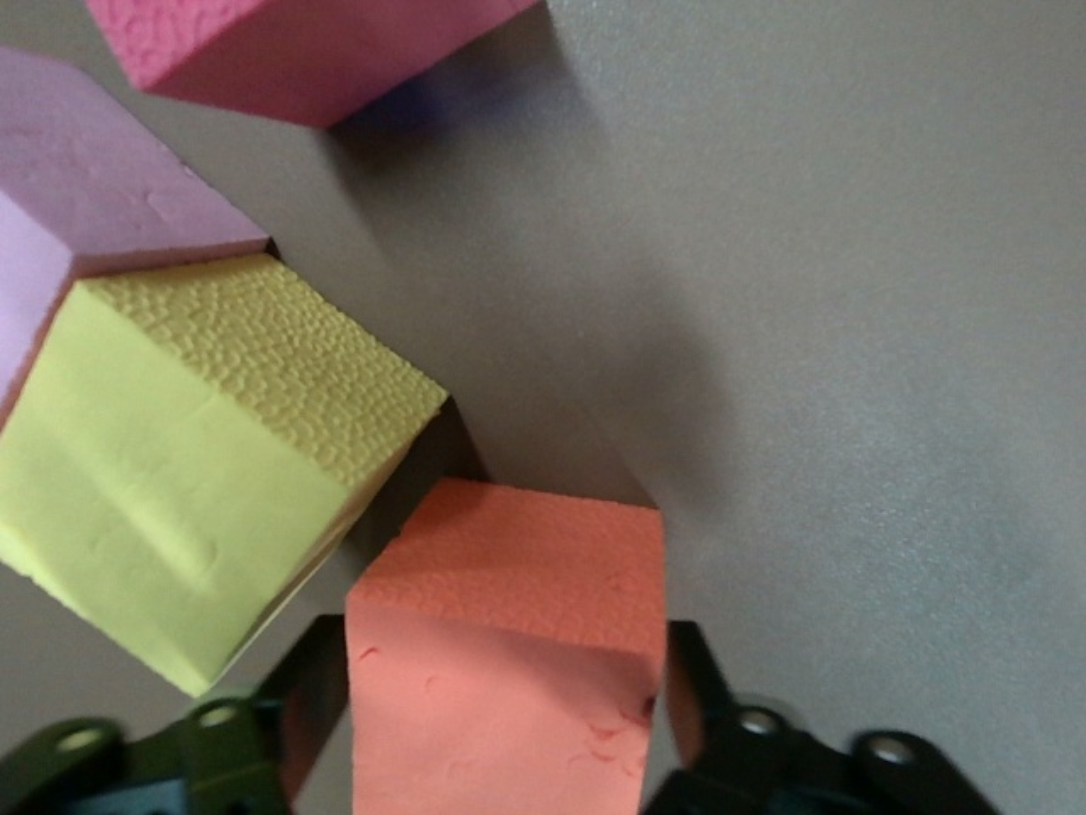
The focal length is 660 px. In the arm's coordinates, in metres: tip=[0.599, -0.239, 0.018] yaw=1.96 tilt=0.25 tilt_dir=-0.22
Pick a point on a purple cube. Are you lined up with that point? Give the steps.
Purple cube: at (85, 206)
Going straight down, the gripper lands at: (507, 663)
Error right in the image ≈ -0.071 m
Error up in the image ≈ 0.111 m
Image right, in the arm's axes = (cos(yaw), sin(yaw)) = (cos(1.96), sin(1.96)) = (-0.379, 0.925)
Image up, in the arm's axes = (-sin(yaw), cos(yaw)) = (-0.925, -0.379)
Move = error right × image right + error up × image up = -0.071 × (-0.379, 0.925) + 0.111 × (-0.925, -0.379) = (-0.076, -0.108) m
Goal = tip + move = (0.599, -0.239) + (-0.076, -0.108) = (0.523, -0.347) m
Distance to move = √((-0.076)² + (-0.108)²) = 0.132 m
Lined up (within 0.02 m)? 0.132 ≥ 0.02, so no
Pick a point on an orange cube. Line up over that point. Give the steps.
Orange cube: at (509, 664)
Going straight down, the gripper lands at: (507, 663)
Error right in the image ≈ 0.008 m
Error up in the image ≈ 0.028 m
Image right, in the arm's axes = (cos(yaw), sin(yaw)) = (cos(1.96), sin(1.96)) = (-0.379, 0.925)
Image up, in the arm's axes = (-sin(yaw), cos(yaw)) = (-0.925, -0.379)
Move = error right × image right + error up × image up = 0.008 × (-0.379, 0.925) + 0.028 × (-0.925, -0.379) = (-0.029, -0.003) m
Goal = tip + move = (0.599, -0.239) + (-0.029, -0.003) = (0.570, -0.242) m
Distance to move = √((-0.029)² + (-0.003)²) = 0.029 m
Already lined up (within 0.02 m)? 0.029 ≥ 0.02, so no
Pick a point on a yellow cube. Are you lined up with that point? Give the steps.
Yellow cube: at (187, 460)
Going straight down, the gripper lands at: (507, 663)
Error right in the image ≈ -0.048 m
Error up in the image ≈ 0.066 m
Image right, in the arm's axes = (cos(yaw), sin(yaw)) = (cos(1.96), sin(1.96)) = (-0.379, 0.925)
Image up, in the arm's axes = (-sin(yaw), cos(yaw)) = (-0.925, -0.379)
Move = error right × image right + error up × image up = -0.048 × (-0.379, 0.925) + 0.066 × (-0.925, -0.379) = (-0.043, -0.069) m
Goal = tip + move = (0.599, -0.239) + (-0.043, -0.069) = (0.556, -0.308) m
Distance to move = √((-0.043)² + (-0.069)²) = 0.081 m
Lined up (within 0.02 m)? 0.081 ≥ 0.02, so no
